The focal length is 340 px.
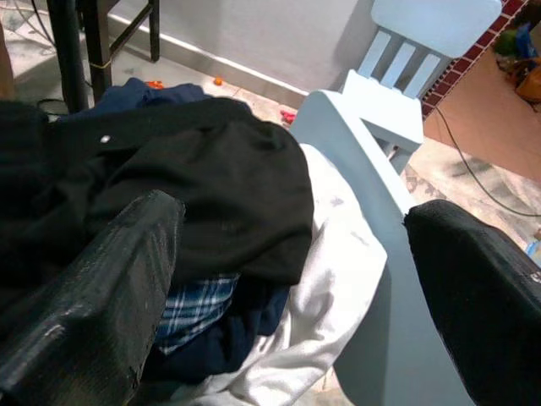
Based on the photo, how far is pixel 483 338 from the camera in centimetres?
6.9

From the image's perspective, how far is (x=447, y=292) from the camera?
0.081 metres

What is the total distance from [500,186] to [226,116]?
1.703m

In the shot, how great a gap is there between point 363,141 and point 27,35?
4.450 ft

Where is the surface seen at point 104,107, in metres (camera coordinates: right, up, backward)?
(-0.167, 0.092, -0.344)

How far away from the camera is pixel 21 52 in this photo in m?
1.144

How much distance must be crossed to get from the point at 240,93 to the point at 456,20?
31.04 inches

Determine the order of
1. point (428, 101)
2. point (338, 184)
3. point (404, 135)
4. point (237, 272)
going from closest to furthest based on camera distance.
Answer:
point (237, 272) → point (338, 184) → point (404, 135) → point (428, 101)

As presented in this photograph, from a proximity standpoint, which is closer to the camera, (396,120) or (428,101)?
(396,120)

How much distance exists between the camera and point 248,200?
9.25 inches

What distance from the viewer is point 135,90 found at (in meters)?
0.357

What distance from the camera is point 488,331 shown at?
0.222ft

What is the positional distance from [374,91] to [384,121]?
0.508 ft

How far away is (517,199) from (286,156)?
1705 mm

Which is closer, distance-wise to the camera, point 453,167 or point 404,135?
point 404,135

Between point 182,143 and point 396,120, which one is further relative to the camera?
point 396,120

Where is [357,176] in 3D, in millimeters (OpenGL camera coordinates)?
(94, 24, -367)

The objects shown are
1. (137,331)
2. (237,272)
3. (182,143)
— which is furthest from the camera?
(182,143)

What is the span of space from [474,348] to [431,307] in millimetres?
18

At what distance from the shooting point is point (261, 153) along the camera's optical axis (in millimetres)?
292

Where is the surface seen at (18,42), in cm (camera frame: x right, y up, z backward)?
(-85.8, 53.3, -116.8)

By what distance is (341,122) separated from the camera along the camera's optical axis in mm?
395

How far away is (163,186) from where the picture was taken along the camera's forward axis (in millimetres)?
221
